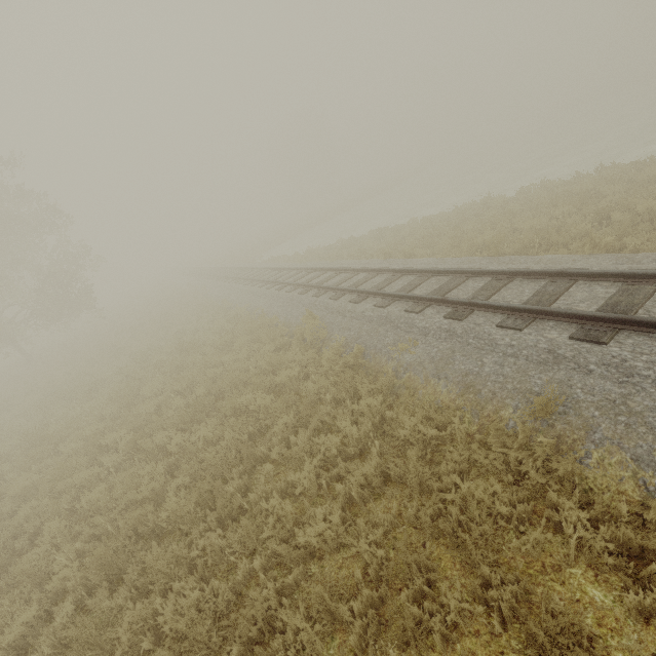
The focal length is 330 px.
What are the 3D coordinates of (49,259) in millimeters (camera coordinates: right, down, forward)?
(-21854, -5402, 25737)

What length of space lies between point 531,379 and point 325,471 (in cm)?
356

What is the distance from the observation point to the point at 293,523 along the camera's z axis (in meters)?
4.91

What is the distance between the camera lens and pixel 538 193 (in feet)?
47.3

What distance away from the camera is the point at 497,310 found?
21.5ft

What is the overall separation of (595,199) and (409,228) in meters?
8.33

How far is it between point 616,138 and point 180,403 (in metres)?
33.2

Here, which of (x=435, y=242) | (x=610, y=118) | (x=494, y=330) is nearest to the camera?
(x=494, y=330)

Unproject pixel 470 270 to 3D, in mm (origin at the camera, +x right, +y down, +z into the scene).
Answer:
(3665, -1481, 8464)

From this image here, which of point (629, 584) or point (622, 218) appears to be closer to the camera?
point (629, 584)

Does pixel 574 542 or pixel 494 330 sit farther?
pixel 494 330

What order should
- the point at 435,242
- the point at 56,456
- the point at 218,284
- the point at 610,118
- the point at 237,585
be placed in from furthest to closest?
the point at 610,118, the point at 218,284, the point at 435,242, the point at 56,456, the point at 237,585

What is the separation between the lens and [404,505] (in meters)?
4.48

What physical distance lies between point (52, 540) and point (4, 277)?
22.7 metres

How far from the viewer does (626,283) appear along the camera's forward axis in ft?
19.1

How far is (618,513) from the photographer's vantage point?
11.1ft

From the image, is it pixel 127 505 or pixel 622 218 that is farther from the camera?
pixel 622 218

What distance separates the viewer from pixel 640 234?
818cm

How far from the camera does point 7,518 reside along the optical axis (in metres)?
7.23

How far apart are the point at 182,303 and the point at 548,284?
22381 mm
